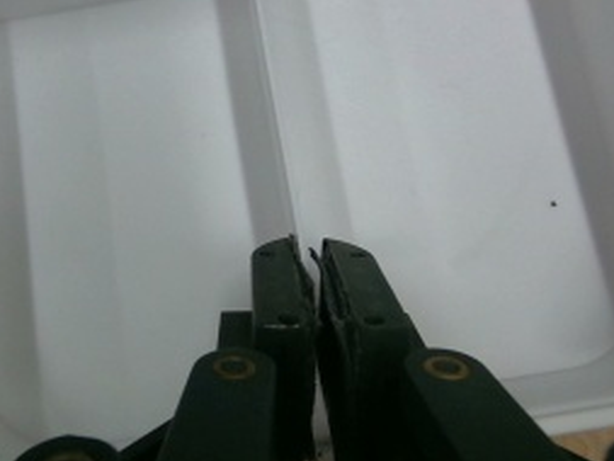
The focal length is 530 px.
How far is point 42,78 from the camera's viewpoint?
0.19 metres

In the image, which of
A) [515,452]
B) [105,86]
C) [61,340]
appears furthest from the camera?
[105,86]

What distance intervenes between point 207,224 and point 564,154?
5.28 inches

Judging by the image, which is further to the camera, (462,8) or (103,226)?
(462,8)

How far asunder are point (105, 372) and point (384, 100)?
140mm

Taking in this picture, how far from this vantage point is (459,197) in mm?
201

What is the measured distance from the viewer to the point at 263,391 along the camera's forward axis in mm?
67

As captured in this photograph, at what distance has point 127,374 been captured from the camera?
0.17m

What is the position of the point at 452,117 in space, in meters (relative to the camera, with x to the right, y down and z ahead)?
(0.054, -0.042, 0.204)

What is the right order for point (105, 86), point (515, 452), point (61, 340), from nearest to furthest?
point (515, 452) < point (61, 340) < point (105, 86)

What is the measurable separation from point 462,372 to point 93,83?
0.17 meters

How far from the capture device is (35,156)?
0.19 meters

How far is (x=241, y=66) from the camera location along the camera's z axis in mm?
201

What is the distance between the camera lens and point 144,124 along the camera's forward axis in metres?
0.19

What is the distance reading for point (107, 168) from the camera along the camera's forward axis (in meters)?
0.19

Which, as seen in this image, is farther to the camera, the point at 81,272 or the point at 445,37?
the point at 445,37

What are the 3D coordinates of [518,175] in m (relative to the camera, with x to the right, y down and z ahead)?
(0.078, -0.020, 0.204)

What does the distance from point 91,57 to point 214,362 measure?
0.17 m

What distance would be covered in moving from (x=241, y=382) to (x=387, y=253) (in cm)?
13.1

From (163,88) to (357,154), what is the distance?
7.7 cm

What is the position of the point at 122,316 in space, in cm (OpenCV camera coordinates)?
(-6.3, 2.9, 17.4)

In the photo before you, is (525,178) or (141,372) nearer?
(141,372)

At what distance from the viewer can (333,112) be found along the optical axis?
7.87 inches
